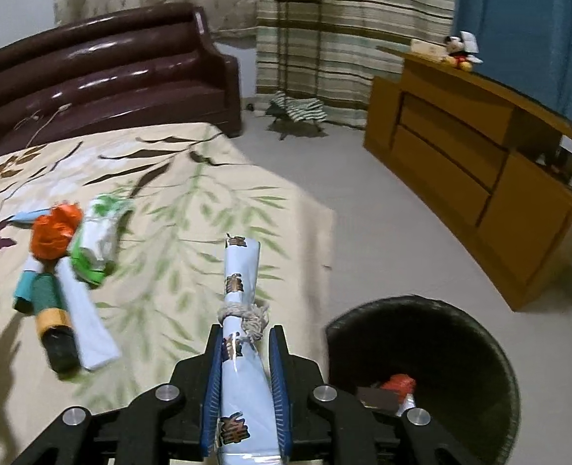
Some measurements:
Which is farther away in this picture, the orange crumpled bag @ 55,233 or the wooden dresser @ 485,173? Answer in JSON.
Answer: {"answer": "wooden dresser"}
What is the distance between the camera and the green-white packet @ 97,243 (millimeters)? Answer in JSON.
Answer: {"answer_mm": 182}
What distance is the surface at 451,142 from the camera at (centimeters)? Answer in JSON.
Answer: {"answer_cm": 115.6}
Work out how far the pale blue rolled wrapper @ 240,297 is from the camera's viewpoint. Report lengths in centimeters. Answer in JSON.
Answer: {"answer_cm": 12.1}
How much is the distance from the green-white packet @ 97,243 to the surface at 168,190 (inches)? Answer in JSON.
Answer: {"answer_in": 4.3}
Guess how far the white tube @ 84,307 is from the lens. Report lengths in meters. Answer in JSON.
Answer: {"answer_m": 0.157}
